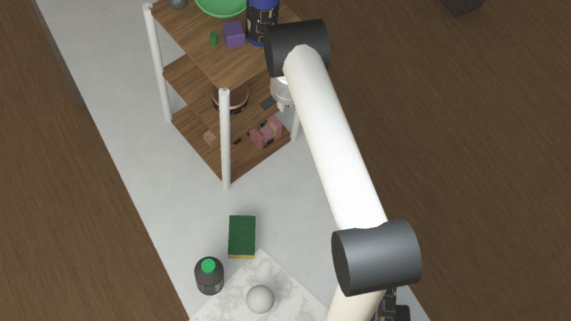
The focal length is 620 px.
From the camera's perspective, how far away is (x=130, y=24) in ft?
5.850

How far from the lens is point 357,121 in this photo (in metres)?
2.648

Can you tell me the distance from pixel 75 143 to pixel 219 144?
3.633 ft

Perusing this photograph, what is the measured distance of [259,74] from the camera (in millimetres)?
1460

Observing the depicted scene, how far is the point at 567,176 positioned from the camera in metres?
2.614

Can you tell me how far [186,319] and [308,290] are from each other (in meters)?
0.895

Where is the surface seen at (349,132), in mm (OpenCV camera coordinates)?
(91, -40, 883)

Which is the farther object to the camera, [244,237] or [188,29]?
[244,237]

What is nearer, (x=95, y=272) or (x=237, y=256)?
(x=237, y=256)

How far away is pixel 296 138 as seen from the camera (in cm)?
164.6

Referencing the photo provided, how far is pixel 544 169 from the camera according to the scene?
103.13 inches

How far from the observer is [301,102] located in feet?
3.011

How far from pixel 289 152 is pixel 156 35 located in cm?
50.0

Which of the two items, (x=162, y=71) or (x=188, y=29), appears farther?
(x=162, y=71)

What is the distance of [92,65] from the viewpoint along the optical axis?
1.715 meters

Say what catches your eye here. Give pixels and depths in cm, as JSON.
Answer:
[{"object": "cube", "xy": [233, 34], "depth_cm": 118.6}, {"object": "block", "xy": [210, 138], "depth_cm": 159.8}, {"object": "bottle", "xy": [209, 276], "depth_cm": 136.5}, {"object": "cap", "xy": [213, 38], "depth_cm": 119.0}]

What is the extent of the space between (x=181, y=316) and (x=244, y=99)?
3.752 feet

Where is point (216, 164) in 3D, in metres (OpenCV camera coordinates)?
(-0.177, 0.011, 1.601)
